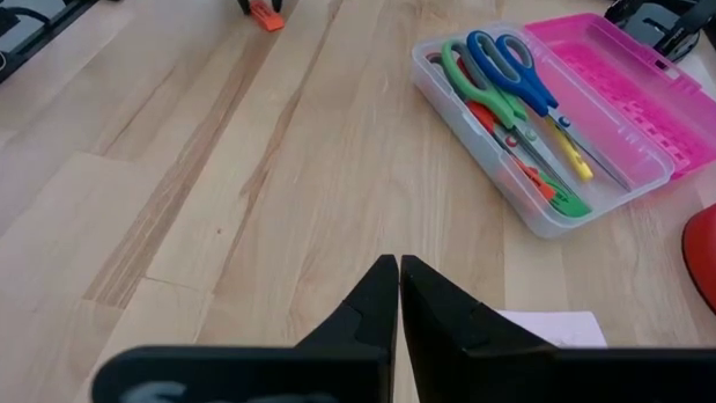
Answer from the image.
<question>Relative to the camera, is the surface at (296, 180) farther off than the surface at (169, 272)? Write 1 for yes and 0 for no.</question>
<answer>1</answer>
<question>how far the surface at (296, 180) from the surface at (60, 178)
Answer in a sentence.</question>
<answer>In the real scene, the surface at (296, 180) and the surface at (60, 178) are separated by 16.4 cm, point to point.</answer>
<question>The surface at (442, 320) vs the surface at (60, 178), which is nearer the lens? Answer in a sentence.</question>
<answer>In the comparison between the surface at (442, 320) and the surface at (60, 178), the closer to the camera is the surface at (442, 320).</answer>
<question>Measure the surface at (522, 313) to the surface at (169, 272), straight line. Answer in a sentence.</question>
<answer>The distance of the surface at (522, 313) from the surface at (169, 272) is about 22.9 cm.</answer>
<question>whether the surface at (296, 288) is farther from the viewer than the surface at (701, 235)
Write 1 for yes and 0 for no.</question>
<answer>0</answer>
<question>What's the depth to the surface at (522, 313)? Tell me briefly.</question>
<answer>The depth at the surface at (522, 313) is 24.4 cm.</answer>
